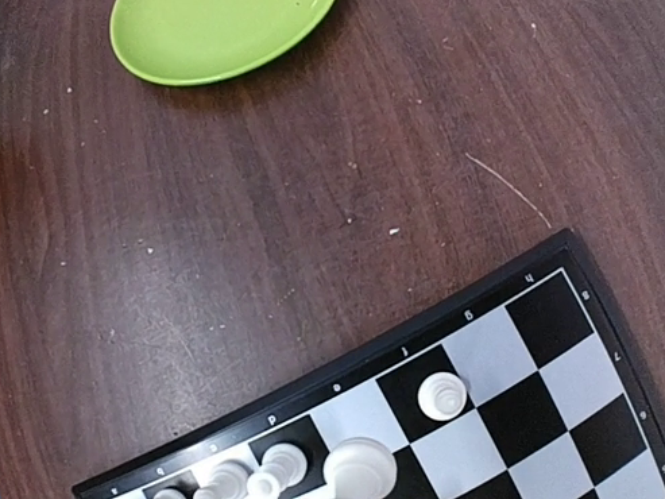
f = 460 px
Q: Quick one: depth of the spot at (150,142)? A rough figure will do.
A: 24 centimeters
Q: Does the gap between the lens and the round lime-green plate at (228,8) exceed 30 centimeters?
A: no
Q: what is distance of the spot at (208,200) to the camera
A rough figure will do.
A: 23 centimeters
Q: What depth would a depth sensor at the camera report for the spot at (339,111)? A rough figure will do.
A: 23 centimeters
Q: Give the depth of the spot at (169,188) relative to the camera. A rough figure will do.
A: 24 centimeters
